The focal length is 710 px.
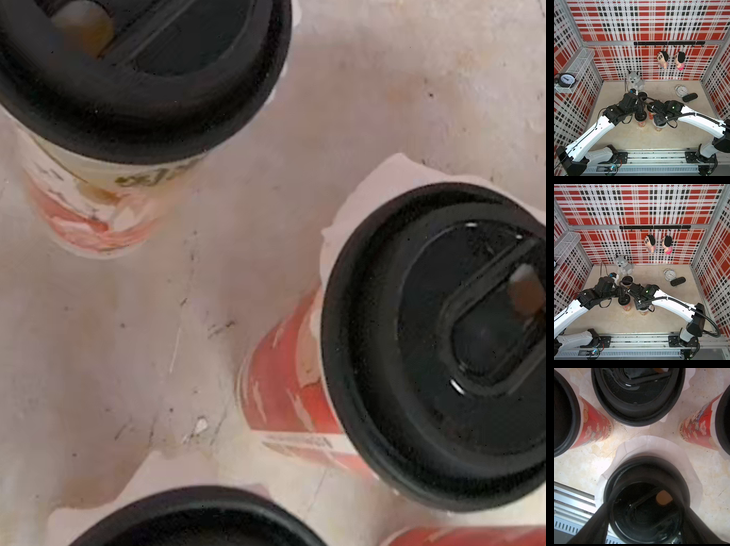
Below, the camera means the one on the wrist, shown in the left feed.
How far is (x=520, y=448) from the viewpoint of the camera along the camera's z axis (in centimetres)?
19.4

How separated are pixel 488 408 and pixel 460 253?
1.61 inches

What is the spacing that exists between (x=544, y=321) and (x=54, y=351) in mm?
226

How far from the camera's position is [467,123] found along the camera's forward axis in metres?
0.435

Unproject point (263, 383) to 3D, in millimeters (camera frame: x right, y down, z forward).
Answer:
(-2, 42, 307)

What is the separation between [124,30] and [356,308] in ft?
0.299

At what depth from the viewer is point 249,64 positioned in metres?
0.193

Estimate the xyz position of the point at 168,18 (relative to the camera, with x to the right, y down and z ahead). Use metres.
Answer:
(-0.026, -0.062, 0.187)

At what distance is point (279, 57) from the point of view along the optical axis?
0.207 m

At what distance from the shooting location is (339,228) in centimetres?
22.2

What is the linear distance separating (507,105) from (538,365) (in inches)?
11.49

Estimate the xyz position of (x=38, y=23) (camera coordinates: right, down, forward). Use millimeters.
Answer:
(-54, -56, 174)

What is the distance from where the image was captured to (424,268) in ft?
0.641

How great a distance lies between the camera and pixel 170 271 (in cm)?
36.6

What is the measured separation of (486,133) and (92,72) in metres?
0.318

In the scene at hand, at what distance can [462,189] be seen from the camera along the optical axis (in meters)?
0.216

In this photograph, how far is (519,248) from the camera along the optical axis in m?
0.201
